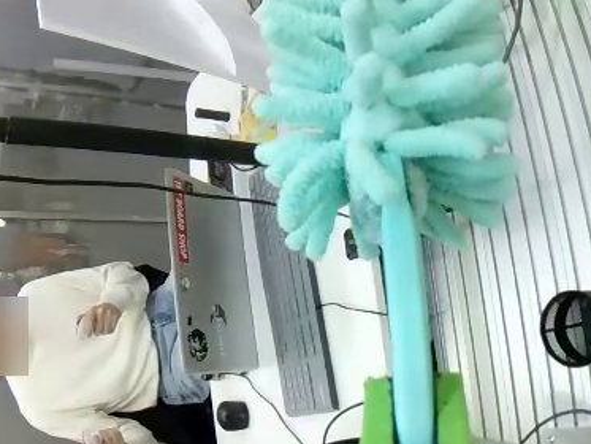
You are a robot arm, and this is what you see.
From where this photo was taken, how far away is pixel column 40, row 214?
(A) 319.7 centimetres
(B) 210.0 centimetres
B

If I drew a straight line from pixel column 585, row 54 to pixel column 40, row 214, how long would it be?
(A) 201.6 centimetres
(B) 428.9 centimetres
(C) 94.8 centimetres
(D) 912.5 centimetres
A

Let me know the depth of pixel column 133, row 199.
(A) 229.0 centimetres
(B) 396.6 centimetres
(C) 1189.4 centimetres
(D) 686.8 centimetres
A

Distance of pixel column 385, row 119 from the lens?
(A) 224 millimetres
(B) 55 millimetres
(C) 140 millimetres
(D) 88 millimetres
C

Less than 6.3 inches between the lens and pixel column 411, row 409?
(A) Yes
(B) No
A

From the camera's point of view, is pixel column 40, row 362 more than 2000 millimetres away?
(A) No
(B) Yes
A

